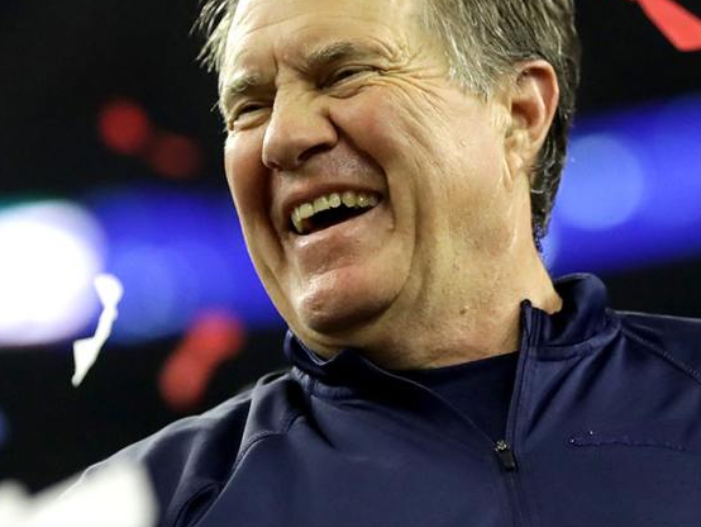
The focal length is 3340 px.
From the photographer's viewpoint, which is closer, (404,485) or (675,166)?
(404,485)

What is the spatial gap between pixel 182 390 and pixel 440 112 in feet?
3.12

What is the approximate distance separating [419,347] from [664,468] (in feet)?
1.47

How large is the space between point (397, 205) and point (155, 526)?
1.70 ft

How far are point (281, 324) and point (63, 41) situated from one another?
0.51 meters

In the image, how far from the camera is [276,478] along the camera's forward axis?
266 centimetres

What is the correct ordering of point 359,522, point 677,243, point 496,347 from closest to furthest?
1. point 359,522
2. point 496,347
3. point 677,243

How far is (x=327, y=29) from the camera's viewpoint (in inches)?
123

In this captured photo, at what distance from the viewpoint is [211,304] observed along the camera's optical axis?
406cm

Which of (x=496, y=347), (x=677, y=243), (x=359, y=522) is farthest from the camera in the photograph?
(x=677, y=243)

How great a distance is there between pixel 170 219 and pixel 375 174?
3.44ft

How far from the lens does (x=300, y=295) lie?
2923 millimetres

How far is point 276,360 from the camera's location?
399 centimetres

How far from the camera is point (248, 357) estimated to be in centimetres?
399

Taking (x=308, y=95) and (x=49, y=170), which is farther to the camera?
(x=49, y=170)

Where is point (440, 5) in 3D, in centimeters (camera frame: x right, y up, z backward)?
(9, 25, -327)

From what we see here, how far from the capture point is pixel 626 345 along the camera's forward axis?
2.93 metres

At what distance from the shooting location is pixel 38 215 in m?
4.20

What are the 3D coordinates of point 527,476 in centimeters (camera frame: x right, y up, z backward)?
(14, -16, -256)

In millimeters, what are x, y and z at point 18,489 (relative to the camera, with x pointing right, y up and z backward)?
(-395, -269, -3967)

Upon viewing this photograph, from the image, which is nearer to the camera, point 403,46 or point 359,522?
point 359,522

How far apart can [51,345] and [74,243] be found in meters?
0.15

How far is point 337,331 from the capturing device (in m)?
2.93
